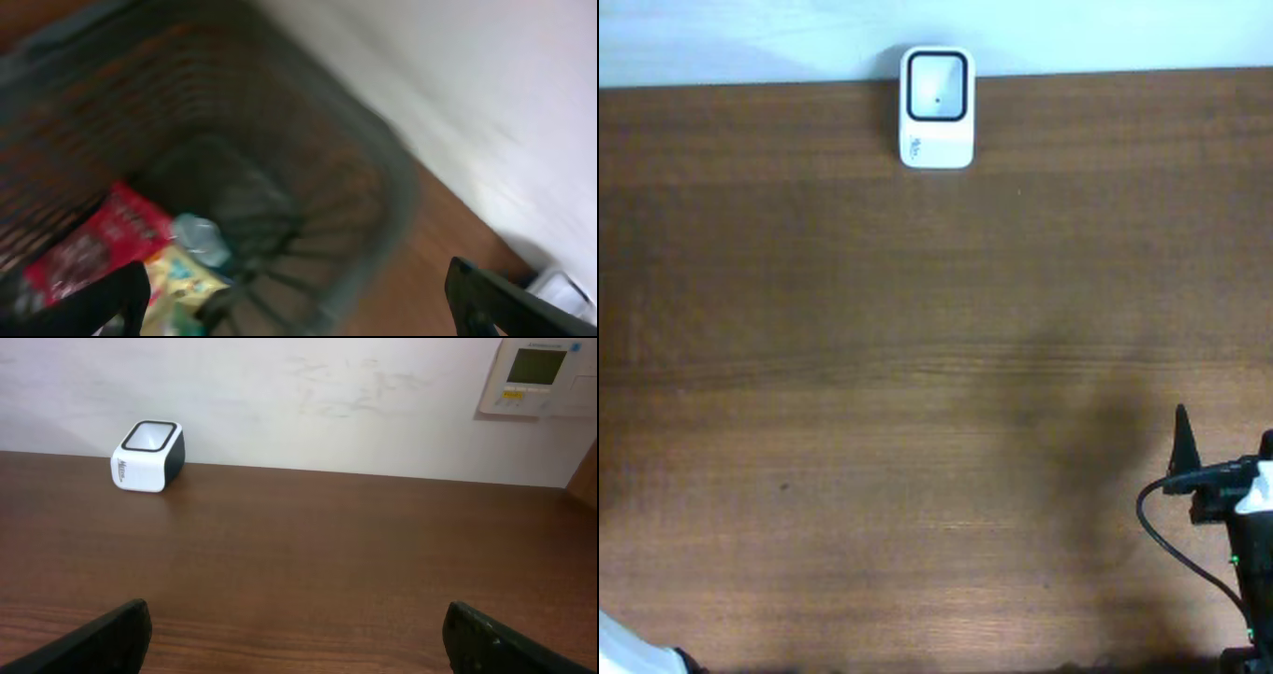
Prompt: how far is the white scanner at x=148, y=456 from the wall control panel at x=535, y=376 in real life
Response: 68.5 centimeters

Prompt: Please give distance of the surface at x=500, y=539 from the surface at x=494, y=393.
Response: 27.9 centimeters

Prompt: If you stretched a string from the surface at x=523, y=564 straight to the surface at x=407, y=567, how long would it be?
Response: 16.7 centimeters

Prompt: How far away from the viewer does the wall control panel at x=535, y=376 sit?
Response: 53.3 centimeters

